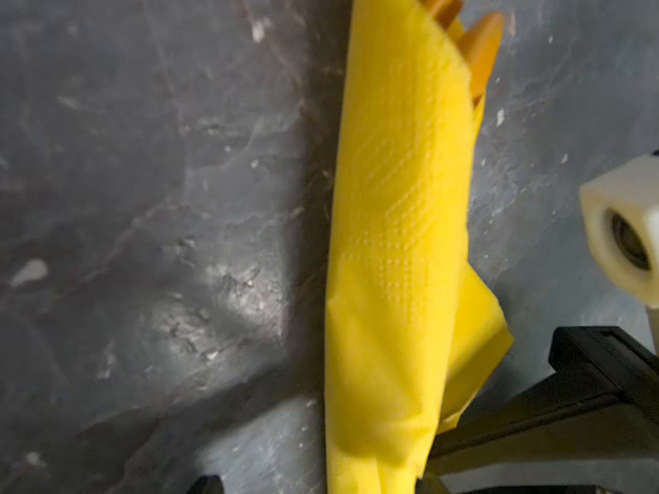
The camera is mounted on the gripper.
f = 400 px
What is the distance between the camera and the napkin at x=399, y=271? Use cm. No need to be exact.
The napkin at x=399, y=271 sits about 8 cm away.
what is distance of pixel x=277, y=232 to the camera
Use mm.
It's roughly 93 mm from the lens.
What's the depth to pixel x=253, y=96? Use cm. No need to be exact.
It's about 8 cm away.
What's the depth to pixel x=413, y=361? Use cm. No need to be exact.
Close to 9 cm.
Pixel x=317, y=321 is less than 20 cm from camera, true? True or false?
true
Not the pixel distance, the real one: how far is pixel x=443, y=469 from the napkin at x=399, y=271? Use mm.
My estimate is 89 mm.
